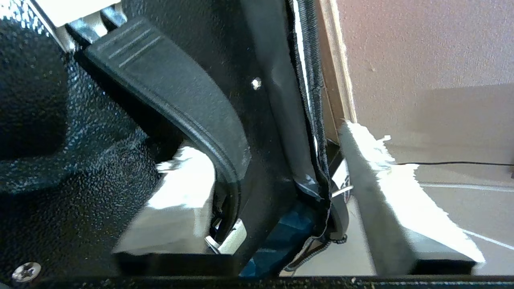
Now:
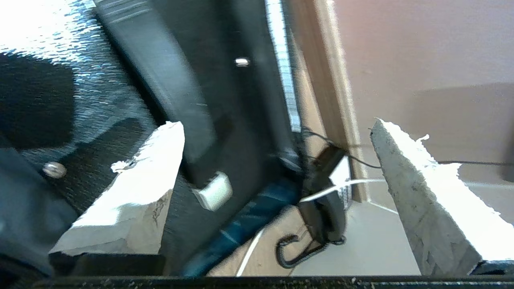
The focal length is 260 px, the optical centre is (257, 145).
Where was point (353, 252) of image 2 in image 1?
[356, 250]
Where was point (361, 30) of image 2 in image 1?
[367, 26]
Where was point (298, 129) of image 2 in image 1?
[315, 148]
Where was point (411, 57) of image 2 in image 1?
[422, 55]
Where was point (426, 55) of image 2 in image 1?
[439, 53]
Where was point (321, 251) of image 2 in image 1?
[323, 250]
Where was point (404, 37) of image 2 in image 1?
[416, 33]
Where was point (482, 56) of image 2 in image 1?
[501, 54]
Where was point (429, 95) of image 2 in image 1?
[439, 95]
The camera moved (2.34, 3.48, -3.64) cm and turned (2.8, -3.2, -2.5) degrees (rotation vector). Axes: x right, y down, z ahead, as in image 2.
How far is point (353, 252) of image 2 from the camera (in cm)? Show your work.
In image 1: (356, 250)
Lens distortion: small
Corrected for the turn = (356, 250) rotated by (-2.8, 3.2, 2.5) degrees = (370, 273)
Shift in y = 273 − 252 = 21 px
Pixels from centre = 273 − 145 = 128 px
Depth = (focal length × move down − pixels from centre × move ahead) ÷ shift = (260 × 3.48 − 128 × (-3.64)) ÷ 21 = (904.8 − (-465.92)) ÷ 21 = 1370.72 ÷ 21 = 65.3 cm
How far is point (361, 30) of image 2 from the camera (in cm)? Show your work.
In image 1: (367, 26)
Lens distortion: small
Corrected for the turn = (367, 26) rotated by (-2.8, 3.2, 2.5) degrees = (387, 43)
Shift in x = 387 − 361 = 26 px
Pixels from centre = 387 − 257 = 130 px
Depth = (focal length × move right − pixels from centre × move ahead) ÷ shift = (260 × 2.34 − 130 × (-3.64)) ÷ 26 = (608.4 − (-473.2)) ÷ 26 = 1081.6 ÷ 26 = 41.6 cm
